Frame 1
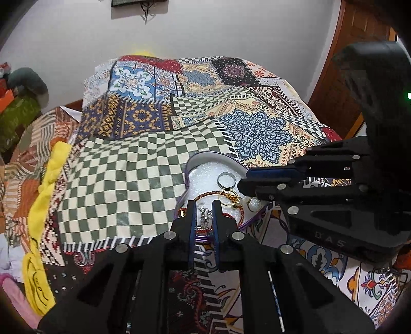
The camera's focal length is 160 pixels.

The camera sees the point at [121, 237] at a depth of 13.7 cm.
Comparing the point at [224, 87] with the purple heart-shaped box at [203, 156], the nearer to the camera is the purple heart-shaped box at [203, 156].
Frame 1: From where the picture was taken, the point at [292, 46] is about 112.3 cm away.
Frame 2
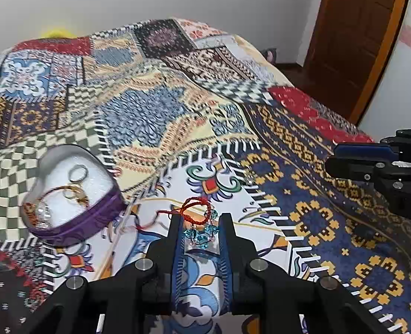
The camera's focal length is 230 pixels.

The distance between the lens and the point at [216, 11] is 129.2 cm.
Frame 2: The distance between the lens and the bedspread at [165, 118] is 27.7 cm.
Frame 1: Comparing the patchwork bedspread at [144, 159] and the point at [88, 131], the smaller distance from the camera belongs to the patchwork bedspread at [144, 159].
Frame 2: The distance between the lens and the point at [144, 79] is 35.1 cm.
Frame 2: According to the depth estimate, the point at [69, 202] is 17.7 cm from the camera.
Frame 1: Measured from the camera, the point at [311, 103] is 168.4 cm away.
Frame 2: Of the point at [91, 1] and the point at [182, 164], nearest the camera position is the point at [182, 164].
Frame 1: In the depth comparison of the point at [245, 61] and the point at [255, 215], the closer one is the point at [255, 215].
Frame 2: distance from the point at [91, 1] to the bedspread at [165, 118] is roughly 118.8 cm
